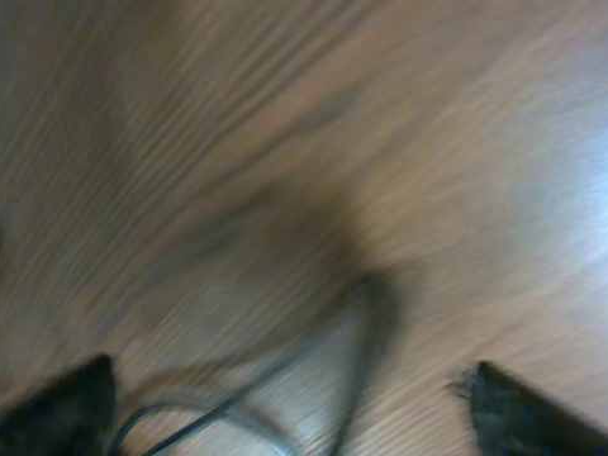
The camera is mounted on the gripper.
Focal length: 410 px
how far away is pixel (602, 157) from the camera in this shot
A rough figure will do.
10cm
Which of pixel (184, 295) and pixel (583, 199) is at the greater distance from the camera?
Pixel (184, 295)
What's the camera-distance offset of pixel (23, 364) beyond pixel (494, 112)? A rough figure will do.
6cm
Pixel (575, 346) closer than 30cm to the lens?
Yes
Find the distance between pixel (602, 157) and pixel (252, 213). A rough figure will do.
9cm
Where along the depth axis is pixel (252, 213), counting from the camera? A rough figure will do.
12cm
Pixel (184, 295) to pixel (23, 364), how far? A rough figure will do.
8cm
